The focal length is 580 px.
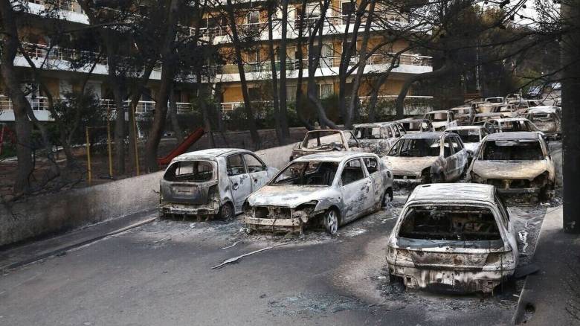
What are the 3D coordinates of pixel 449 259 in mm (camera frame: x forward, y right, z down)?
(6953, 1899, 1146)

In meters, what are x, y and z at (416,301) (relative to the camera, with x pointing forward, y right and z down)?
(7.14, 1.55, 1.69)

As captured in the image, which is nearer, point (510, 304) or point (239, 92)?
point (510, 304)

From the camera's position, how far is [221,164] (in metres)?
12.6

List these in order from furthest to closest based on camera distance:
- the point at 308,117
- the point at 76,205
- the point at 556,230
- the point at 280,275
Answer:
the point at 308,117
the point at 76,205
the point at 556,230
the point at 280,275

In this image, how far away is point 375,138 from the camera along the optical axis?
21.1 metres

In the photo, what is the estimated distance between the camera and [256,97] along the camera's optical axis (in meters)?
40.5

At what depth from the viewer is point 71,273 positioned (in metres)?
9.10

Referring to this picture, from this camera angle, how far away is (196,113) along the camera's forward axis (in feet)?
121

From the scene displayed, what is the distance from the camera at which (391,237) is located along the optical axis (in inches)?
291

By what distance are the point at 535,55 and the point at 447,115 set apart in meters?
19.9

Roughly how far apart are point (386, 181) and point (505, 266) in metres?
6.29

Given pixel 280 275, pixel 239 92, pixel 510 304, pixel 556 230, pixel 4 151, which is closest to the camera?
pixel 510 304

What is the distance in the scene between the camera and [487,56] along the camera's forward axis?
35.2 feet

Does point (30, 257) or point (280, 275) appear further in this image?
point (30, 257)

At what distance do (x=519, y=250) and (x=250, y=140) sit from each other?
2329 cm

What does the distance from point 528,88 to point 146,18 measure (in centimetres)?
1492

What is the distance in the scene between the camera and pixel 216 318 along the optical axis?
22.2ft

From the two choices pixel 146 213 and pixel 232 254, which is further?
pixel 146 213

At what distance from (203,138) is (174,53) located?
45.2 feet

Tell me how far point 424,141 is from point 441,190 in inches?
350

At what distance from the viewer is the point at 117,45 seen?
72.8 feet

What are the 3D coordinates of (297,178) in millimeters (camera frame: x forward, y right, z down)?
(12180, 147, 318)
